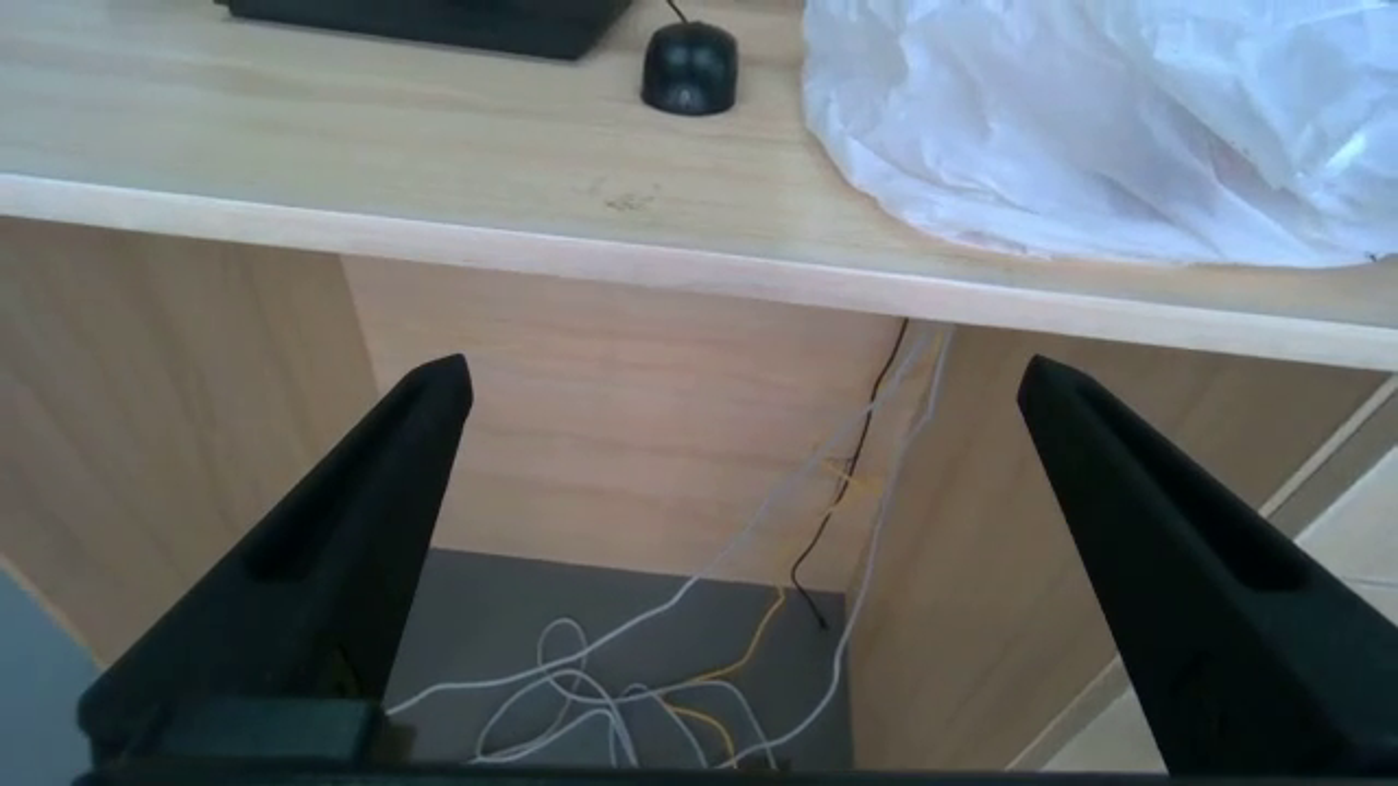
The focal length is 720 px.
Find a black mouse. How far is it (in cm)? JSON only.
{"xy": [691, 53], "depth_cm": 37.9}
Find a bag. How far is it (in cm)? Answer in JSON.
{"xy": [1163, 132], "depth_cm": 26.2}
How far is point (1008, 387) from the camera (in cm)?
67.5
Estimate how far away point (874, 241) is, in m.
0.301
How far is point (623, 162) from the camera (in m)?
0.330
